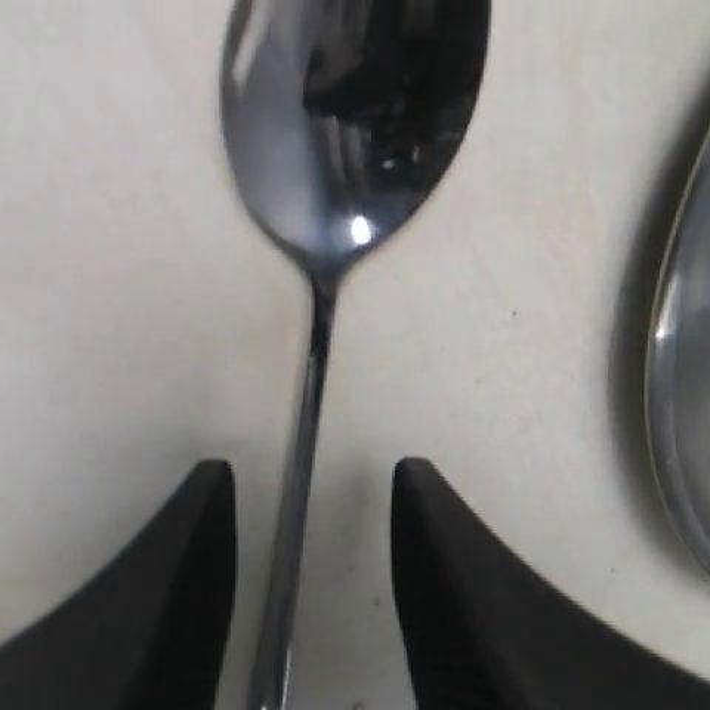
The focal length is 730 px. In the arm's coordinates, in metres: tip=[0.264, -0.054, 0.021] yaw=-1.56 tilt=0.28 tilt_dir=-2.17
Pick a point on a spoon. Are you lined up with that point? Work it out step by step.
Spoon: at (348, 95)
Spot straight below the gripper: (286, 430)
Offset right in the image ≈ 0.010 m
Offset up in the image ≈ 0.062 m
Image right, in the arm's axes = (cos(yaw), sin(yaw)) = (cos(-1.56), sin(-1.56)) = (0.011, -1.000)
Image up, in the arm's axes = (-sin(yaw), cos(yaw)) = (1.000, 0.011)
Move = offset right · image right + offset up · image up = 0.010 · (0.011, -1.000) + 0.062 · (1.000, 0.011) = (0.062, -0.009) m
Goal = tip + move = (0.264, -0.054) + (0.062, -0.009) = (0.326, -0.063) m
Distance to move = √(0.062² + (-0.009)²) = 0.063 m
Lined up (within 0.02 m)? 0.063 ≥ 0.02, so no
